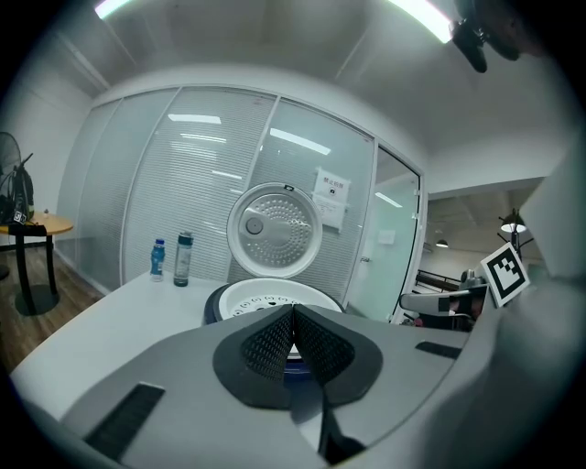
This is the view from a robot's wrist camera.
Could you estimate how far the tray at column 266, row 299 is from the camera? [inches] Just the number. 11.8
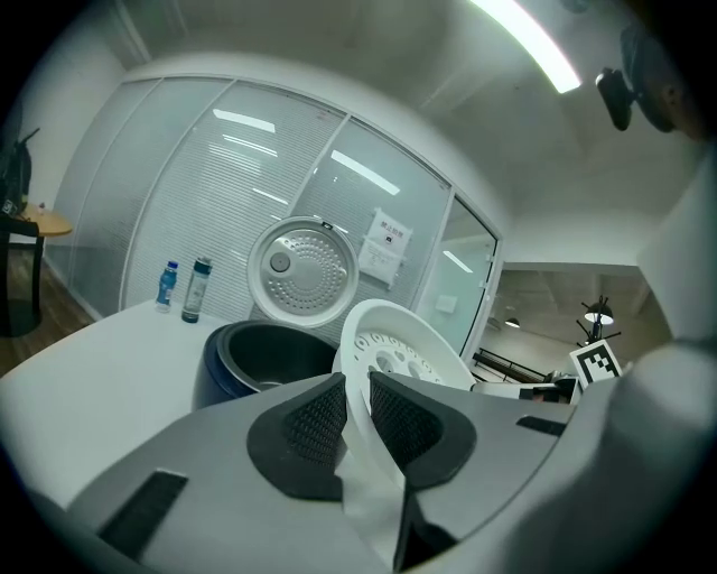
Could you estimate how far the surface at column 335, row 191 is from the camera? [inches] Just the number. 40.7
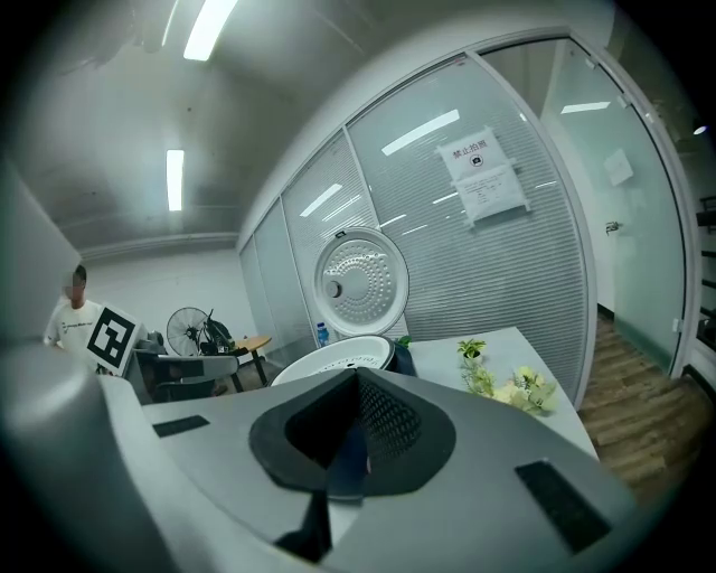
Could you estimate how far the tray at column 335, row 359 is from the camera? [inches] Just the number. 14.4
